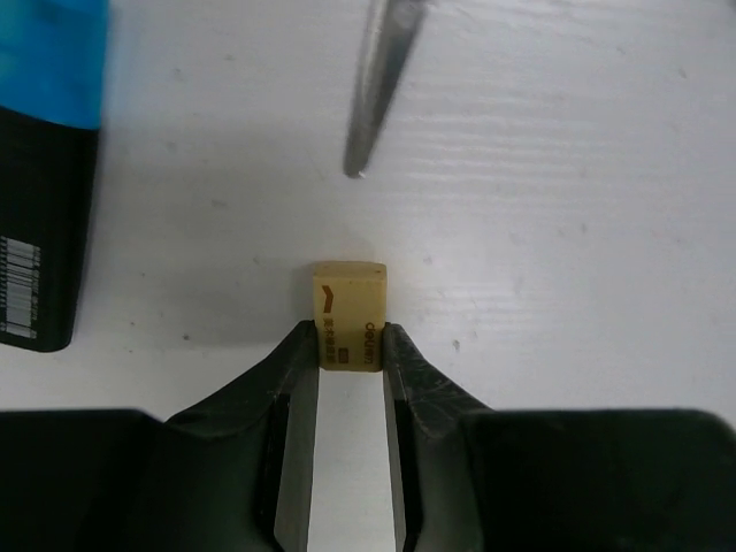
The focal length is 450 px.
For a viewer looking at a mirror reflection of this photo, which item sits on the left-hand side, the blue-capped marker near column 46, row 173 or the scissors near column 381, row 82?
the scissors
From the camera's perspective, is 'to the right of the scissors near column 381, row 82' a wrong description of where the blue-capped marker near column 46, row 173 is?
yes
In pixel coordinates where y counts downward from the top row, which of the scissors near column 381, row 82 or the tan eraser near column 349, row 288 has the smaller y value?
the scissors
